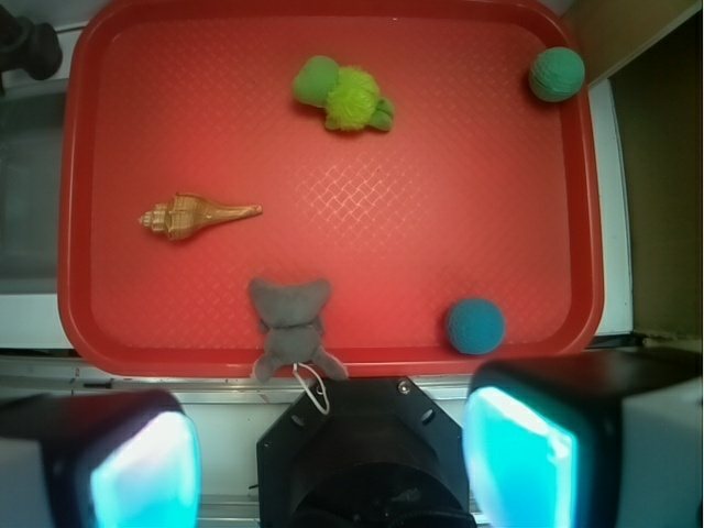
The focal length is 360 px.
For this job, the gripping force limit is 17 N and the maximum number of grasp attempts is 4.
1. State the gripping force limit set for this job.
The gripping force limit is 17 N.
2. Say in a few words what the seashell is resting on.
The red tray.
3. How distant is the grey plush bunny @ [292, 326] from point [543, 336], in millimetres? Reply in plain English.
In the real scene, point [543, 336] and the grey plush bunny @ [292, 326] are separated by 183 millimeters, point to point.
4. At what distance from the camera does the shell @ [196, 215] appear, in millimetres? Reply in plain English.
The estimated depth of the shell @ [196, 215] from the camera is 249 millimeters.
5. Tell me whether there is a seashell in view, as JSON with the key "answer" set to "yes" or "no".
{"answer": "yes"}
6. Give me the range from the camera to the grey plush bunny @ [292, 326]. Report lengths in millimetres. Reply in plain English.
The estimated depth of the grey plush bunny @ [292, 326] from the camera is 244 millimeters.
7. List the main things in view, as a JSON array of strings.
["red tray", "green plush turtle", "spiral seashell", "grey plush toy", "green ball", "blue ball"]
